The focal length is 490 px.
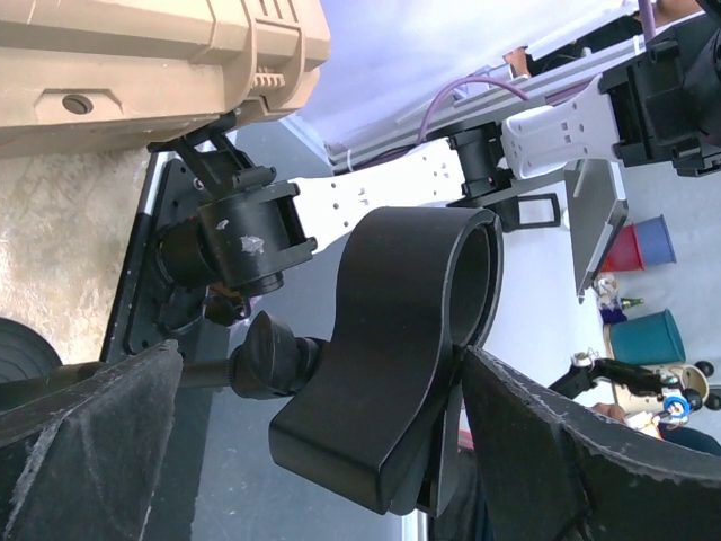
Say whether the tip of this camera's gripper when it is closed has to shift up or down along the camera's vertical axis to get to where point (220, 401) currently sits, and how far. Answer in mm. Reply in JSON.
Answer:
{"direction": "down", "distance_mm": 103}

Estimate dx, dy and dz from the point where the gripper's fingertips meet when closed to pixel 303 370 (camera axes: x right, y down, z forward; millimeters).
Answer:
(-9, 11, 27)

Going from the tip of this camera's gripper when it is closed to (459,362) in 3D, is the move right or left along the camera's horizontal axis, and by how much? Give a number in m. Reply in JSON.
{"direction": "right", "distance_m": 0.041}

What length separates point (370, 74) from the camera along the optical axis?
2.058 ft

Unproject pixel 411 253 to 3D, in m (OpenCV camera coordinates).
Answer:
(0.015, -0.005, 0.146)

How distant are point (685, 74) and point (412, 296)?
0.246 m

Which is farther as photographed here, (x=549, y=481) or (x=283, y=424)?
(x=283, y=424)

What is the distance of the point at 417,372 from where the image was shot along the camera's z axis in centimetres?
13.6

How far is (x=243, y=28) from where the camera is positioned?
27.1cm

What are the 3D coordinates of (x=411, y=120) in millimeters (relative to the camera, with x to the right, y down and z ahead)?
(74, -218, 705)

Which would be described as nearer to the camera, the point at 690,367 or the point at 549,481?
the point at 549,481

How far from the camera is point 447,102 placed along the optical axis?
25.46 inches

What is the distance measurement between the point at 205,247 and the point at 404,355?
0.987ft

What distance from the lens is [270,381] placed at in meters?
0.168

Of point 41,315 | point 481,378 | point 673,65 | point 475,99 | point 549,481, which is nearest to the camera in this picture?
point 549,481

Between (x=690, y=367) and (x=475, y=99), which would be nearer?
(x=475, y=99)

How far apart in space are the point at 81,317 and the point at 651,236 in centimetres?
277.2

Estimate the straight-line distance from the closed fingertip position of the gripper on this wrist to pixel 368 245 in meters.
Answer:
0.037

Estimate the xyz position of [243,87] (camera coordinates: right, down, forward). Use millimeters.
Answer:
(-70, -109, 286)

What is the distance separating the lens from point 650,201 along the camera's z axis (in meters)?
2.641

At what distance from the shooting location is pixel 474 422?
130 millimetres

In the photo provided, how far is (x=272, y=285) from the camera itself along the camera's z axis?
0.376m

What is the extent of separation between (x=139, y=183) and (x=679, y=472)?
1.555 feet

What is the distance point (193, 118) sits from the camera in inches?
11.13

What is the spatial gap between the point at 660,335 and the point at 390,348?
2711 mm

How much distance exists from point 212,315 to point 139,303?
0.257ft

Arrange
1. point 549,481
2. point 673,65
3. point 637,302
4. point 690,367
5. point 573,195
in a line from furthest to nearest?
point 637,302 > point 690,367 > point 573,195 > point 673,65 > point 549,481
